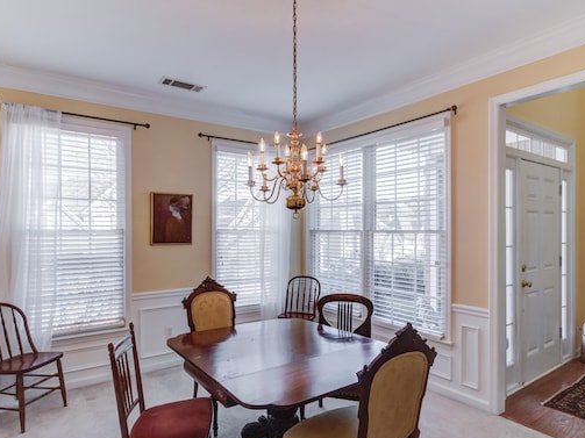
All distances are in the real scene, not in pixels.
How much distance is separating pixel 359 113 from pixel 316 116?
0.69 meters

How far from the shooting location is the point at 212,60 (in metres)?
3.17

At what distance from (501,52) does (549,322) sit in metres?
2.81

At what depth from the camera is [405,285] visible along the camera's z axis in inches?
146

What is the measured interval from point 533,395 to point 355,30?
3.50 metres

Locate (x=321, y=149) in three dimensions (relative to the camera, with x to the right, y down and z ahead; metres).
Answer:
(0.19, -0.45, 2.36)

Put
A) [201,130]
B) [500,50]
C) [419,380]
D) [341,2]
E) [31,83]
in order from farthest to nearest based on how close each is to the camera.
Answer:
1. [201,130]
2. [31,83]
3. [500,50]
4. [341,2]
5. [419,380]

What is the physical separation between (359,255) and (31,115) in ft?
11.5

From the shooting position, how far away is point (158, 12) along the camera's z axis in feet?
8.10

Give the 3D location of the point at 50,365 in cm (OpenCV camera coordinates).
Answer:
(-226, 138, 346)

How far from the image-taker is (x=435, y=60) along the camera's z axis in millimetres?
3105

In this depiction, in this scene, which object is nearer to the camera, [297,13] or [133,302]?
[297,13]

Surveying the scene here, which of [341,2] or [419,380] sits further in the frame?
[341,2]

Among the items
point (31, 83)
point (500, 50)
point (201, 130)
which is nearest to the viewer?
point (500, 50)

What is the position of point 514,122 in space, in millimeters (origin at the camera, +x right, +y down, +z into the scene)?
(2075, -898, 3393)

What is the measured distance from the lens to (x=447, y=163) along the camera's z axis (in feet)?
10.9

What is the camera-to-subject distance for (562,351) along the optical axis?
158 inches

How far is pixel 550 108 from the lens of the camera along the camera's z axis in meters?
3.89

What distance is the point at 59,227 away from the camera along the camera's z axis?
3490mm

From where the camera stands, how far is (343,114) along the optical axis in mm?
4460

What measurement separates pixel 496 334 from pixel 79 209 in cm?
393

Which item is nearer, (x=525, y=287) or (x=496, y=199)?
(x=496, y=199)

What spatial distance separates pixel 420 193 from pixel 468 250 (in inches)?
28.7
